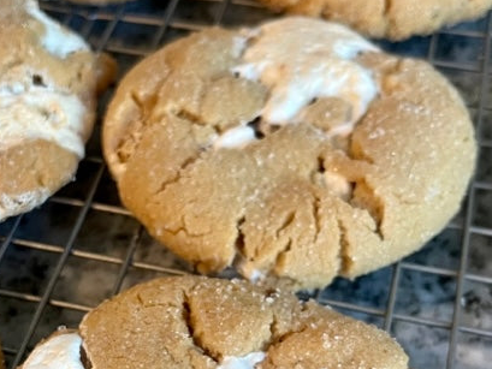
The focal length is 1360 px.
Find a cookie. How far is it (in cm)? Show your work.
Location: (288, 150)
Edge pixels: (104, 140), (472, 165)
Size in pixels = √((472 − 104)² + (165 − 140)²) = 369 px
Actual size ≈ 8.3 cm
Depth = focal length × actual size ÷ size in pixels = 1360 × 8.3 ÷ 369 = 30.6 cm
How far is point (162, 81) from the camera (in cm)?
32.3
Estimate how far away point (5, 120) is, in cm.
32.2
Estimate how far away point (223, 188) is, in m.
0.30
